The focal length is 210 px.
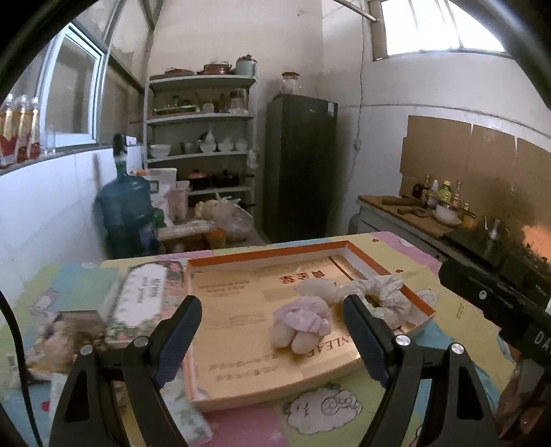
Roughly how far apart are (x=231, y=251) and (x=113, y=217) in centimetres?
70.6

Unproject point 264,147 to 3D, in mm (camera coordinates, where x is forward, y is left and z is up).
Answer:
(2046, 88, 965)

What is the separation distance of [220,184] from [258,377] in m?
1.886

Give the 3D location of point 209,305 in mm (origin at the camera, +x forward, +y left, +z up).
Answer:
(267, 86, -88)

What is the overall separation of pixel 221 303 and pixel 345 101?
88.38 inches

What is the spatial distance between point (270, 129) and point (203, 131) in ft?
2.184

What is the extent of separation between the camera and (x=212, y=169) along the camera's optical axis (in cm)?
196.0

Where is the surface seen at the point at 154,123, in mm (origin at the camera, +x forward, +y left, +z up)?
(1414, 1035, 1014)

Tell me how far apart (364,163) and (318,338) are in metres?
1.899

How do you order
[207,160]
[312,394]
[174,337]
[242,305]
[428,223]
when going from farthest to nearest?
[207,160]
[428,223]
[242,305]
[312,394]
[174,337]

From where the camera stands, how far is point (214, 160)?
192.8cm

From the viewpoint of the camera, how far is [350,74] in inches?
60.89

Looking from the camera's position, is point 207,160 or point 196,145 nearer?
point 196,145

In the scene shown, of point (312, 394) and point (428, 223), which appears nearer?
point (312, 394)

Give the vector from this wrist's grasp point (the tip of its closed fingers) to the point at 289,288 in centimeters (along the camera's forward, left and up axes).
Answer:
(17.9, -2.4, -3.7)

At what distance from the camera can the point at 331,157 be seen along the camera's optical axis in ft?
6.069

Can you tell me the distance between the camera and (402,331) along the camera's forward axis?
0.224 meters

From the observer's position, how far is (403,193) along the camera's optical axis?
1371 millimetres

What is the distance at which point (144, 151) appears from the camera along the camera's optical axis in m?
1.423

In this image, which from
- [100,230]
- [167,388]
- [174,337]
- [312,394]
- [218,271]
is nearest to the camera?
[174,337]

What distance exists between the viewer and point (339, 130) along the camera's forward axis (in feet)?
6.351

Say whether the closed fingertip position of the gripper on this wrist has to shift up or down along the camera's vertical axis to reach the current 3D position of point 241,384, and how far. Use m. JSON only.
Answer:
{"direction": "down", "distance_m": 0.104}

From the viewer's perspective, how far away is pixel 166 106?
5.127 ft

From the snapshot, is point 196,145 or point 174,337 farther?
point 196,145

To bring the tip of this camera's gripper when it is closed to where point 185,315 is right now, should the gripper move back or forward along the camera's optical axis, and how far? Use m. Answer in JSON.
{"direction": "back", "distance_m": 0.041}

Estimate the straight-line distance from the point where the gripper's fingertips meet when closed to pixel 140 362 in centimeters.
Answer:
9.0

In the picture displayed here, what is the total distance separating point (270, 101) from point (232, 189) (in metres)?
1.092
